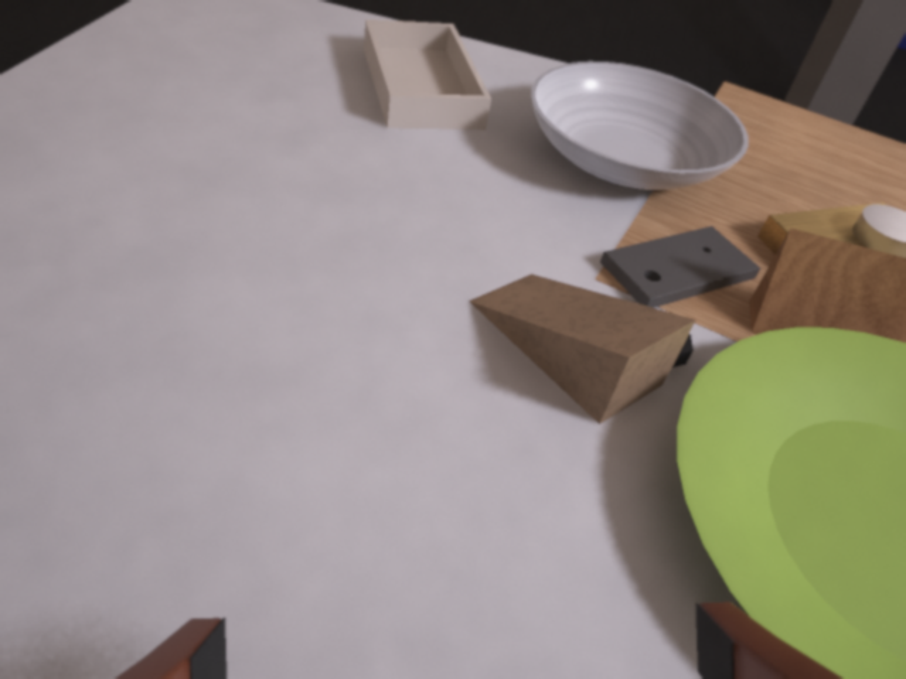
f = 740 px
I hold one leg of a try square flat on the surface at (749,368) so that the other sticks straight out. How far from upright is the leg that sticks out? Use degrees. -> 23
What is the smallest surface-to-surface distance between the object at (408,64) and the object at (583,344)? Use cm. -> 15
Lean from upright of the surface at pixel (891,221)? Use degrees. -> 90
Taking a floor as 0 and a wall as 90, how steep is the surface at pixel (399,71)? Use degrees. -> 0
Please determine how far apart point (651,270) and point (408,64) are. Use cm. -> 26
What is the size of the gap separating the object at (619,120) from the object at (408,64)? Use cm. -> 3
